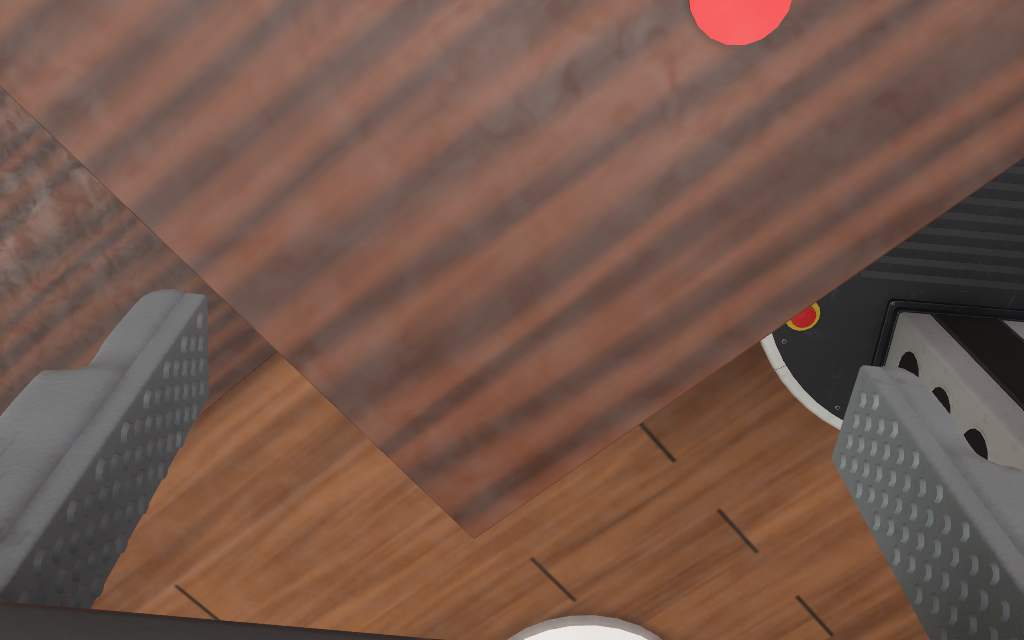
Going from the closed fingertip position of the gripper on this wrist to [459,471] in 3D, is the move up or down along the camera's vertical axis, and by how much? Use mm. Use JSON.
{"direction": "down", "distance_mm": 117}

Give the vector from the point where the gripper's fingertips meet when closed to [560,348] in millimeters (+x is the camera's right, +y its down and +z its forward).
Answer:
(35, 12, 582)

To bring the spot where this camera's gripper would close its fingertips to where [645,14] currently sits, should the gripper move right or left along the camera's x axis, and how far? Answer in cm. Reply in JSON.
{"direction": "right", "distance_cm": 8.7}

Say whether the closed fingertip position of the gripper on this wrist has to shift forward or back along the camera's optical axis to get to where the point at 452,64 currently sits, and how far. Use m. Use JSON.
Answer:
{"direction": "forward", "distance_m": 0.493}

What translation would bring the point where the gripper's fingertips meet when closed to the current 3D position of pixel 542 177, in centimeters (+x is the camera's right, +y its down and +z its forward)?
(1.9, -11.4, 52.5)

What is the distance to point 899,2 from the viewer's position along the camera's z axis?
637mm

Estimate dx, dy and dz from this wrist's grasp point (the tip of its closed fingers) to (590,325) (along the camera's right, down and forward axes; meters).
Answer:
(0.057, -0.006, 0.573)

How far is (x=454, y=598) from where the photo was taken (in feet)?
5.984

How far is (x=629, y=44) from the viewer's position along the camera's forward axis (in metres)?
0.650

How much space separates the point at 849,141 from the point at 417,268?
0.328m

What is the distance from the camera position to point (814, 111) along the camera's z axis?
26.29 inches

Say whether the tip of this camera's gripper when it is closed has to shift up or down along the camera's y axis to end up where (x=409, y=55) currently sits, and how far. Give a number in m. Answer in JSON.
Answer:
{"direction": "up", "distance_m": 0.193}

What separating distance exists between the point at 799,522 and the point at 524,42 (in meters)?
1.333

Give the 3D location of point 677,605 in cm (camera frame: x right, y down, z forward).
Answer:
(31.8, 54.9, 182.5)

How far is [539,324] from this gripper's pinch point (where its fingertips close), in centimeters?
57.4

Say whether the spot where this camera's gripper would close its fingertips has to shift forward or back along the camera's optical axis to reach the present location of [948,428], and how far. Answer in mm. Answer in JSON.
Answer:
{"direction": "back", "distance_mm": 19}

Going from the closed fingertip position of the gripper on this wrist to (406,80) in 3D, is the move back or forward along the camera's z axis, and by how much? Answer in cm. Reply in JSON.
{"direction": "forward", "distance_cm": 49.8}

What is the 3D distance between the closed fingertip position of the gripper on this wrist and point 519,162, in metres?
0.535

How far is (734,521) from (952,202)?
45.17 inches

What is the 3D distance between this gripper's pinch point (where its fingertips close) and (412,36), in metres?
0.532
